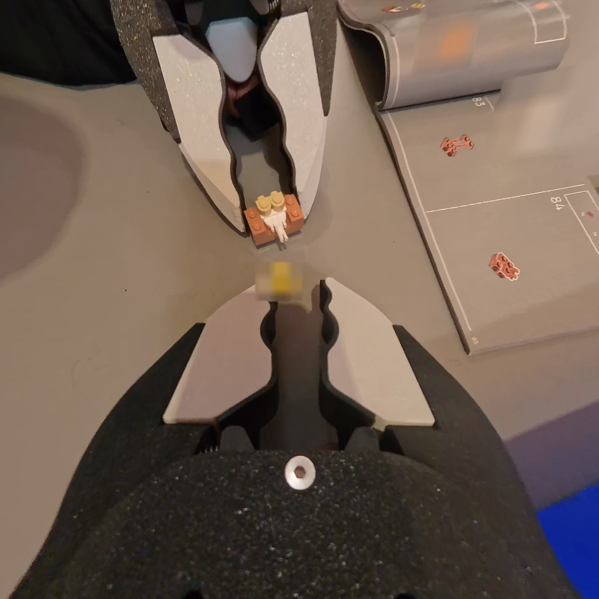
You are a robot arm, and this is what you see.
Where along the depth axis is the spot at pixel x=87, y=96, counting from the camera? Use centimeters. 20.9 cm
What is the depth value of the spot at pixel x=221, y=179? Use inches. 5.5 in
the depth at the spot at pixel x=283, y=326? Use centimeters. 15.3 cm
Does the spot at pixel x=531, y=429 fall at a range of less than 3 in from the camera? No
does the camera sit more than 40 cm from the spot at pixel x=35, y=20 No
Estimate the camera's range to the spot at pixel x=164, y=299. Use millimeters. 159 mm
